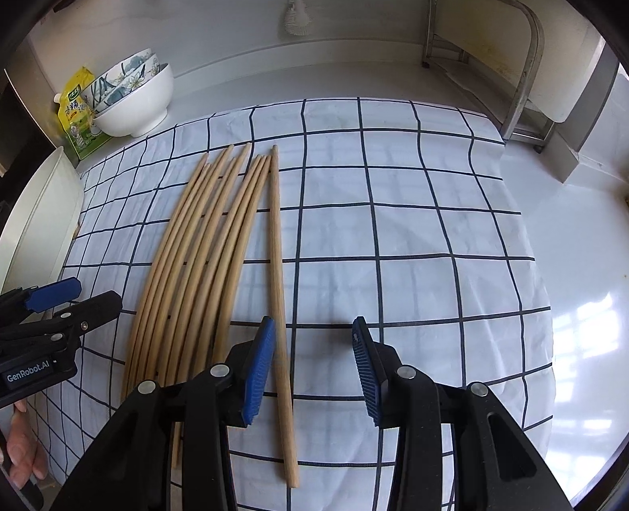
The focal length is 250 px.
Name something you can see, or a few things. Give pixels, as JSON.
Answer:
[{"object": "white counter", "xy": [573, 255]}]

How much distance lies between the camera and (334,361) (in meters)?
0.12

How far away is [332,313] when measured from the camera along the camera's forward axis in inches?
5.17

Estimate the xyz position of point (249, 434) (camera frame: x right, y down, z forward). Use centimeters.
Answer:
(-3.5, 9.6, 10.4)

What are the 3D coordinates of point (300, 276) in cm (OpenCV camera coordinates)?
(-0.8, 1.2, 14.3)

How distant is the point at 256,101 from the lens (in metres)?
0.25

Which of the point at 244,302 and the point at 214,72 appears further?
the point at 214,72

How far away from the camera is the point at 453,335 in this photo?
11.6cm

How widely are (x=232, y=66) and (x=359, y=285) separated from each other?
1.235 ft

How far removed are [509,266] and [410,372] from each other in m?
0.12

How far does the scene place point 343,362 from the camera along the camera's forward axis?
0.389ft

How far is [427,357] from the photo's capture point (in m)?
0.11

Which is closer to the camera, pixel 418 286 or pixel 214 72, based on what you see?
pixel 418 286

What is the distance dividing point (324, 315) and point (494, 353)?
4.08 inches

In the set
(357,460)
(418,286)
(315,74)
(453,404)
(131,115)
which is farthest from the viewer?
(315,74)

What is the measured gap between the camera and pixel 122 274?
0.16 meters

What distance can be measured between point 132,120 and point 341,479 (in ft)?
1.34

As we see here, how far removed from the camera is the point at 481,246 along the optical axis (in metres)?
0.14
